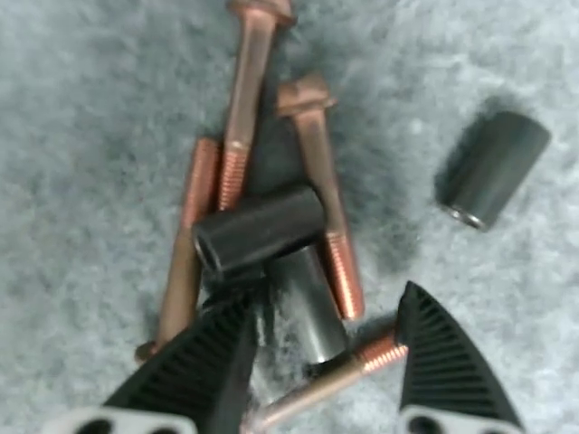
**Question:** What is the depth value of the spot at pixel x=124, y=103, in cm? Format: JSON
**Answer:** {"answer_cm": 11.6}

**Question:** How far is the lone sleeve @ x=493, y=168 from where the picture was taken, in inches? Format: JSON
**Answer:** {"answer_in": 4.6}

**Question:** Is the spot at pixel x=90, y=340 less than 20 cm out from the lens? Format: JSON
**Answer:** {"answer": true}

